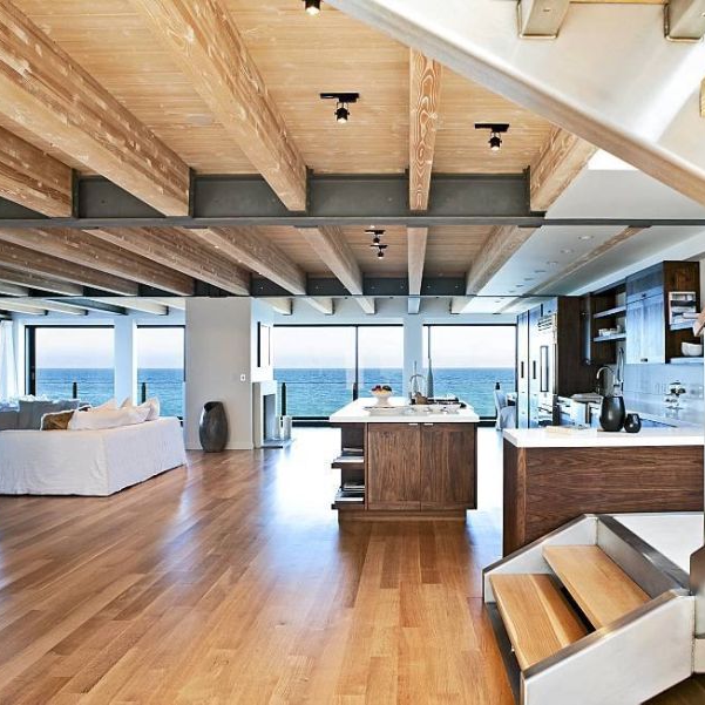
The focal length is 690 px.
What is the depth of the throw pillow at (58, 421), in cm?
704.7
